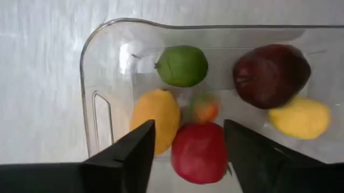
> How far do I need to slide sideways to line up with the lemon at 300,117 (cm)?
Right by 13.2 cm
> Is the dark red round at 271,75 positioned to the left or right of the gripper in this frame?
Right
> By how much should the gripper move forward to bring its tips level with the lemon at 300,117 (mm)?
Approximately 79 mm
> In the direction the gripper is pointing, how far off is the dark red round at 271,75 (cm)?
Approximately 6.9 cm
